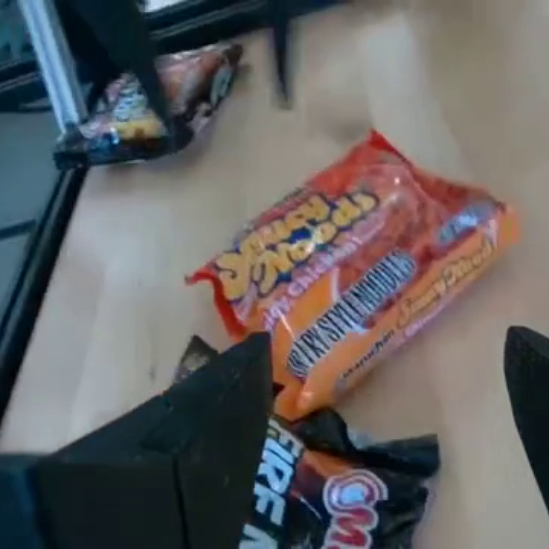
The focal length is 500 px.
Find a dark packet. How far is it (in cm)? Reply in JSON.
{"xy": [121, 136], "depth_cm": 35.6}
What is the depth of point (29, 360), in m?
0.29
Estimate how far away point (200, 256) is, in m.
0.30
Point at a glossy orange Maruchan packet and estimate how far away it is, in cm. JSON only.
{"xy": [334, 275], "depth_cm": 20.9}
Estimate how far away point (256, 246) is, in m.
0.23
